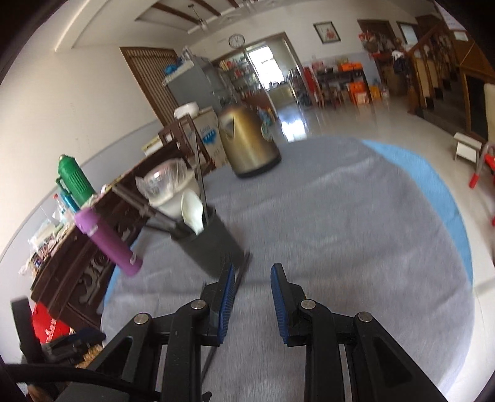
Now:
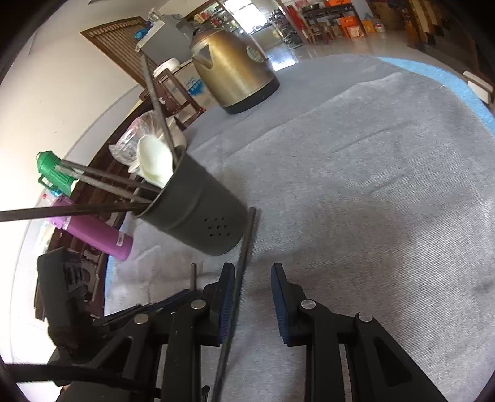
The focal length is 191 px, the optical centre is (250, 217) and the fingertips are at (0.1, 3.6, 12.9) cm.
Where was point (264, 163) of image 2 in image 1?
[259, 223]
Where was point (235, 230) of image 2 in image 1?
[235, 263]
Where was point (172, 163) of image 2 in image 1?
[202, 214]
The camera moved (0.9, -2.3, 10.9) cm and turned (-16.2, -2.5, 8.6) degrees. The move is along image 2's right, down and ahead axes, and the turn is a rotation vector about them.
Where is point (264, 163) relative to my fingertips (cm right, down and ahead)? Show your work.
Match in image 1: (259, 223)
Lens distortion: small
Corrected for the turn = (259, 223) rotated by (16.2, 2.5, -8.6) degrees = (264, 166)
Parallax in y = 166 - 163 = 3 px, too small to triangulate
Estimated depth ≈ 23.9 cm
Right of the camera ≈ 1.9 cm
Down from the camera ≈ -7.1 cm
Offset = (right, down, depth) - fingertips = (1.9, -7.1, 23.9) - (0.1, 3.6, 12.9) = (1.8, -10.7, 11.0) cm
Between the fingers? no
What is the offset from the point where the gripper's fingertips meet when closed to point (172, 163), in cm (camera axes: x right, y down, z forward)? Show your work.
Match in image 1: (202, 214)
Lens distortion: too large to triangulate
Estimated depth ≈ 16.6 cm
Right of the camera ≈ -7.4 cm
Down from the camera ≈ -5.2 cm
Offset = (right, down, depth) - fingertips = (-7.4, -5.2, 16.6) - (0.1, 3.6, 12.9) = (-7.5, -8.8, 3.7) cm
Between the fingers? no
